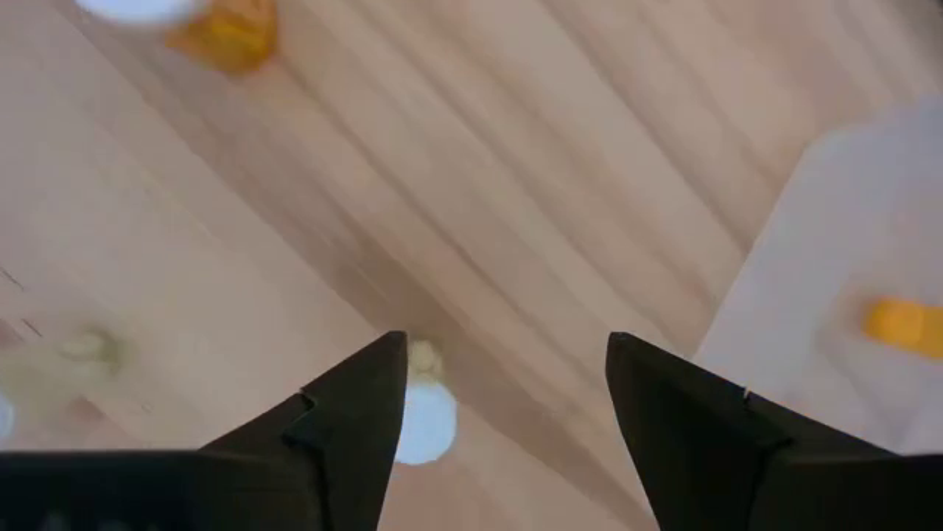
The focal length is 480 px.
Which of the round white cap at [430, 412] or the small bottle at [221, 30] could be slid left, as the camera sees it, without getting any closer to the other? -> the small bottle
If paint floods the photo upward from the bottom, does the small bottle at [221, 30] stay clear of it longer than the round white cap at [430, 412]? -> yes
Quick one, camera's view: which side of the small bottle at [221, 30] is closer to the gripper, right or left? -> right
